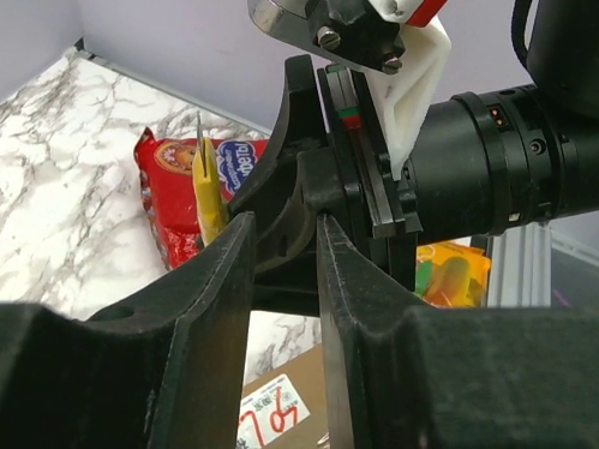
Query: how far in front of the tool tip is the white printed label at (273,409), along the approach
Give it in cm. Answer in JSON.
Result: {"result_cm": 1.7}
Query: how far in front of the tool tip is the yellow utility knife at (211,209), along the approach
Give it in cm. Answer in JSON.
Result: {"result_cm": 1.6}
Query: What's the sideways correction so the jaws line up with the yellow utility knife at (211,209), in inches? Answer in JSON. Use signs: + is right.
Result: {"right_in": -1.1}
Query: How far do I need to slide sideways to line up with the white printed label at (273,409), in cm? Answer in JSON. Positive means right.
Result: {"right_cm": -2.1}
